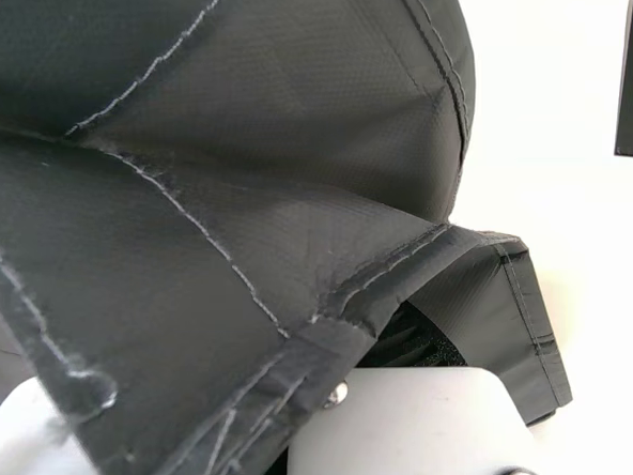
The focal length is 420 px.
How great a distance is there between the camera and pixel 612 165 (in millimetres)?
387

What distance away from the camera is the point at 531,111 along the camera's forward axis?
1.294 ft

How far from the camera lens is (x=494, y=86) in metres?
0.391

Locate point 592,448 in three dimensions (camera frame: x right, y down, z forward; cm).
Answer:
(19.5, 14.9, 29.6)

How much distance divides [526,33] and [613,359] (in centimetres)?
25.9

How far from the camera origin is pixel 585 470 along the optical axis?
292mm

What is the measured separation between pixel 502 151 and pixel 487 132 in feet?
0.085

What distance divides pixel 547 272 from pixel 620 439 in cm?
13.3

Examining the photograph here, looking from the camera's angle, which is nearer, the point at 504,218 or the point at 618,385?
the point at 618,385

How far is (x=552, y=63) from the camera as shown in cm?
34.1

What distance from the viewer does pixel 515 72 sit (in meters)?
0.365

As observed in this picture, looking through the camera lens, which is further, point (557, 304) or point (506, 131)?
point (506, 131)

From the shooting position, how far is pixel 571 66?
33.4 centimetres

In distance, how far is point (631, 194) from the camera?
36.7 centimetres

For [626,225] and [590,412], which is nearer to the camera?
[590,412]

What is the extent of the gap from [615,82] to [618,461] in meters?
0.278

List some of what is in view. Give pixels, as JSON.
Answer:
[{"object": "bag", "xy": [247, 181]}]

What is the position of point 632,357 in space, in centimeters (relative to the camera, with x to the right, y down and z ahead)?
(23.4, 8.9, 31.1)
